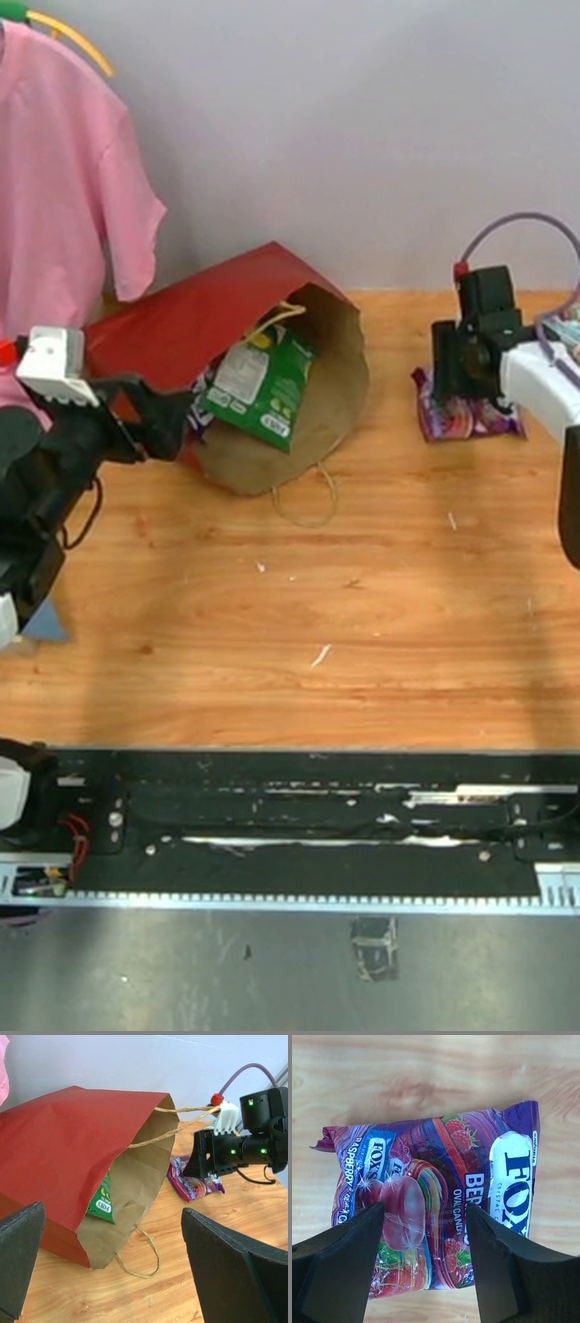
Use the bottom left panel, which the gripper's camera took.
How much does the wrist need to advance for the fingertips to be even with the green packet at x=101, y=1206?
16.7cm
Could you work out how far sideways the hand must move to line up with the green packet at x=101, y=1206?
2.6cm left
